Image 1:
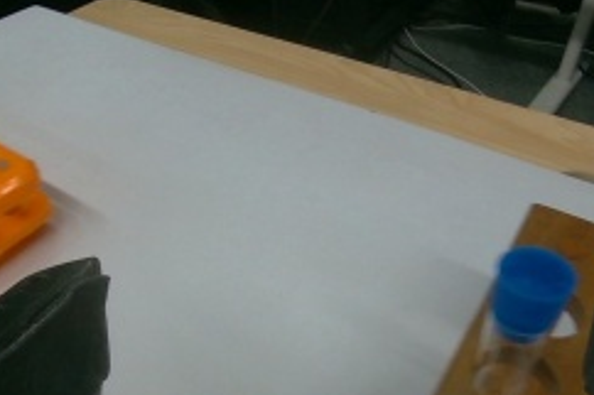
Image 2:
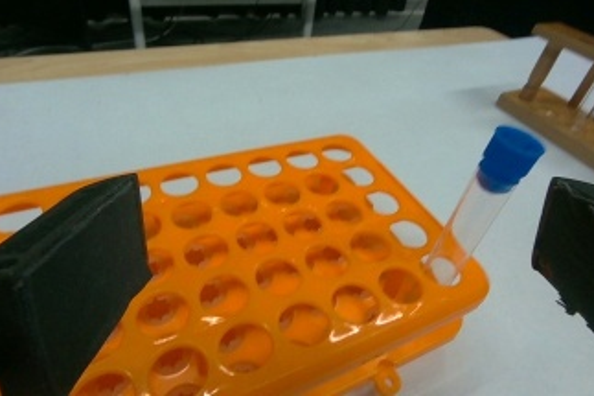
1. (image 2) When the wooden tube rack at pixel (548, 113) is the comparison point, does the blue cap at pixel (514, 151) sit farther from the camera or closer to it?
closer
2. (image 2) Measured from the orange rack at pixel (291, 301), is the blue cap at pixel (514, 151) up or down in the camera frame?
up
